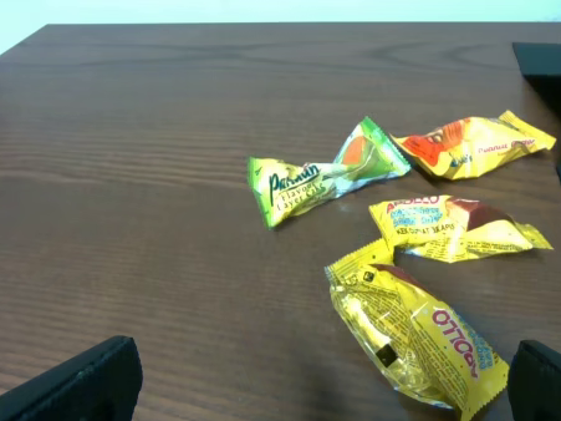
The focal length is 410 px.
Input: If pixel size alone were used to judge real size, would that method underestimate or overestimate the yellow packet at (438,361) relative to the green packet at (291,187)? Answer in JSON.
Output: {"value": "overestimate"}
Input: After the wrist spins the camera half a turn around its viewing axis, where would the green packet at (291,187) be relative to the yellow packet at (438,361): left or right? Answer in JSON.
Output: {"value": "right"}
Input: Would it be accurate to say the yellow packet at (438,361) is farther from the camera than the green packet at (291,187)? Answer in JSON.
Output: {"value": "no"}
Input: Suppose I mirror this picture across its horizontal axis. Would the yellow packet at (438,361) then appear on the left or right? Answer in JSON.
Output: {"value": "right"}
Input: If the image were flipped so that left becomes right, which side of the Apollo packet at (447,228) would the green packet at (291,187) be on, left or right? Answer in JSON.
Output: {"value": "right"}
